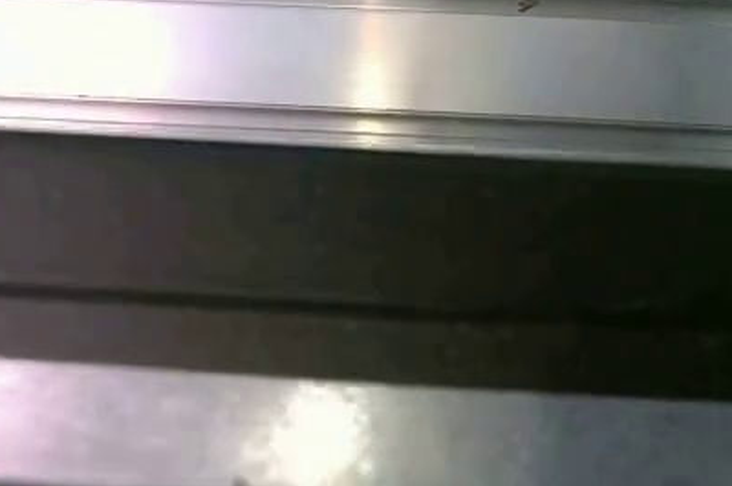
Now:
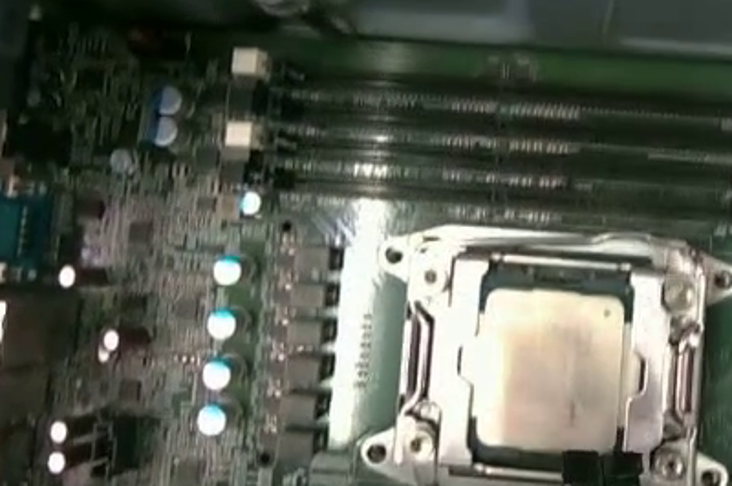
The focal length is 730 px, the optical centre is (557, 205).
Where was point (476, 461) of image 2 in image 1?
out of view
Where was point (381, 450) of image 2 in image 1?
out of view
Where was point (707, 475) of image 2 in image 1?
out of view
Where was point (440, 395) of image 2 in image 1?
out of view
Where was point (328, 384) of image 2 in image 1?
out of view
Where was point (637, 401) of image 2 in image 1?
out of view
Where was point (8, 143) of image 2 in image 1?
out of view
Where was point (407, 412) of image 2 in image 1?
out of view
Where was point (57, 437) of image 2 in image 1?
out of view
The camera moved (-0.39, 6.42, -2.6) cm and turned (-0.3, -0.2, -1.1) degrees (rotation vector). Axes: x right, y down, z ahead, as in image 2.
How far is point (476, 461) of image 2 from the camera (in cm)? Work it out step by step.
Same point in image 1: out of view, so can't triangulate
Estimated depth ≈ 20.1 cm
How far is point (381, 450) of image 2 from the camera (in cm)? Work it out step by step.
Same point in image 1: out of view, so can't triangulate
Estimated depth ≈ 20.5 cm
